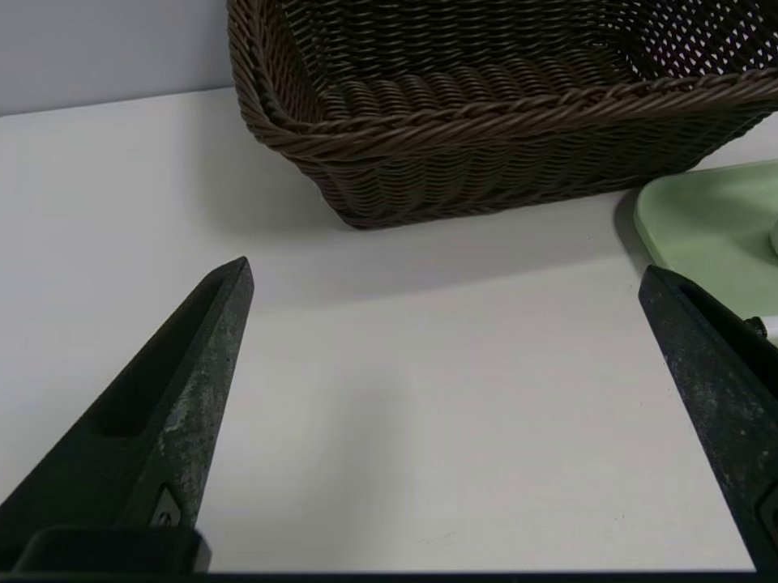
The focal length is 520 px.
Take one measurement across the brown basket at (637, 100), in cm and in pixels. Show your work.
Actual size ≈ 25.0 cm
Edge pixels: (242, 114), (769, 114)
Apparent size = 769 - 242 = 527 px
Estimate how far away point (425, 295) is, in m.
0.29
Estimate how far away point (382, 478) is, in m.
0.23
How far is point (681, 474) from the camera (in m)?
0.23
